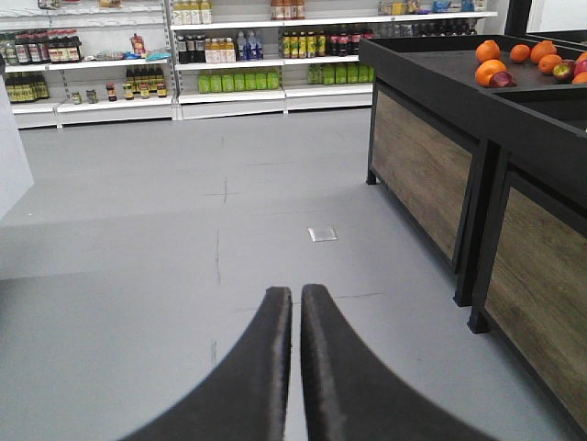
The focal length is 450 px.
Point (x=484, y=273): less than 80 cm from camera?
no
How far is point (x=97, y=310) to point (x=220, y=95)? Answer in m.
2.655 m
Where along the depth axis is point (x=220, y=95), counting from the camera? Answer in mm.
3928 mm
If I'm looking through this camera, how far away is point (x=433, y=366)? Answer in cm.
134.0 cm
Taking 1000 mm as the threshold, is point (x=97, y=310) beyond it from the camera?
yes
